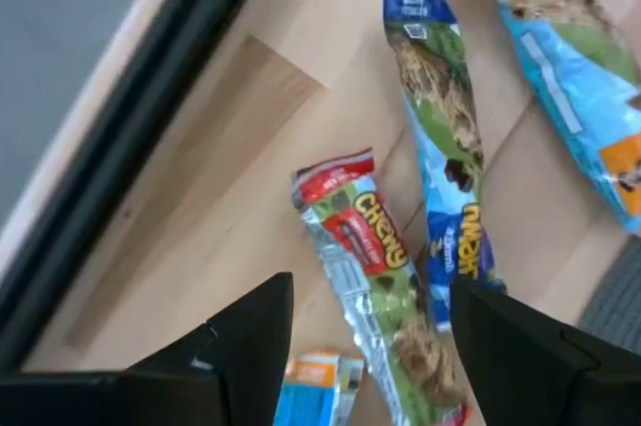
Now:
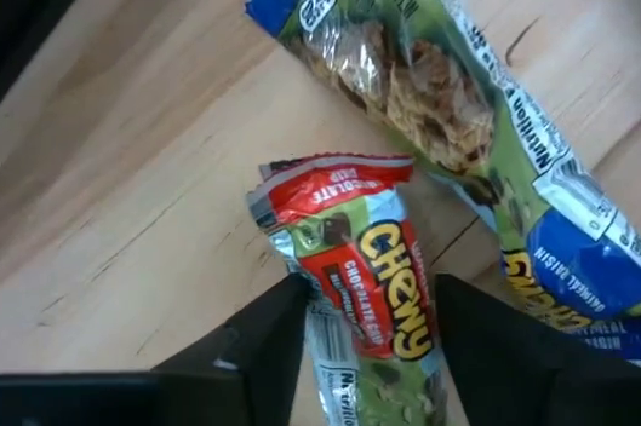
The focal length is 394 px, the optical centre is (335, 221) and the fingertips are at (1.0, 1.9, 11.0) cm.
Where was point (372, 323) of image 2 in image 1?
[371, 250]
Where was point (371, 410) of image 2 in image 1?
[382, 309]
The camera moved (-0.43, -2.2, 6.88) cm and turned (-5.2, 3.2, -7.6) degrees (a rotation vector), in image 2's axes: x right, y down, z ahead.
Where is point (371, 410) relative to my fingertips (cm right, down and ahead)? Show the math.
Match in image 1: (382, 309)
Lens distortion: small
With the camera's turn undone = (382, 309) rotated by (5.2, -3.2, 7.6) degrees = (350, 276)
Parallax in y = 276 − 410 = -134 px
Pixels from centre = 276 − 221 = 55 px
Depth = (focal length × move down − pixels from centre × move ahead) ÷ parallax = (394 × (-2.2) − 55 × 6.88) ÷ (-134) = (-866.8 − 378.4) ÷ (-134) = -1245.2 ÷ (-134) = 9.3 cm
Right of the camera = (x − centre x) × depth ÷ focal length = (371 − 335) × 9.3 ÷ 394 = 0.8 cm
Down from the camera = (y − centre y) × depth ÷ focal length = (410 − 221) × 9.3 ÷ 394 = 4.5 cm
Offset = (right, down, depth) − fingertips = (0.8, 4.5, 9.3) − (1.0, 1.9, 11.0) = (-0.2, 2.6, -1.7) cm
Is that point where the fingertips would close? no
